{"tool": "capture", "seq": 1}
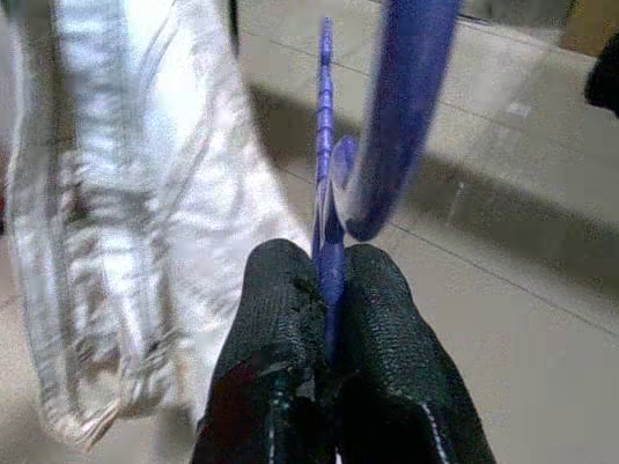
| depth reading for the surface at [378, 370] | 6 cm |
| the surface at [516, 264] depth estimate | 101 cm |
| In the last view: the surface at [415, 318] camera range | 7 cm |
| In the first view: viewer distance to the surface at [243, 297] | 8 cm |
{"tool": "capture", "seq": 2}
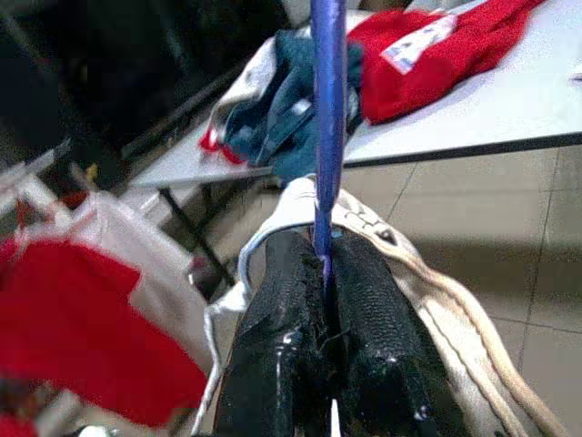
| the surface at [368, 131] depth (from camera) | 58 cm |
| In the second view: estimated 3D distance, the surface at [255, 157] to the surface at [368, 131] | 21 cm |
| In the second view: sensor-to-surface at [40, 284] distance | 83 cm |
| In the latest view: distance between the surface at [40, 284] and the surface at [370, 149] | 78 cm |
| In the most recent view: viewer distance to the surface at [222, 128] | 69 cm |
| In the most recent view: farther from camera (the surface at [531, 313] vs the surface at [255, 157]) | The surface at [531, 313] |
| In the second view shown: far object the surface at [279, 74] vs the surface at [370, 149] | The surface at [279, 74] |
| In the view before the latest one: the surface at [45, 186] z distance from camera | 28 cm |
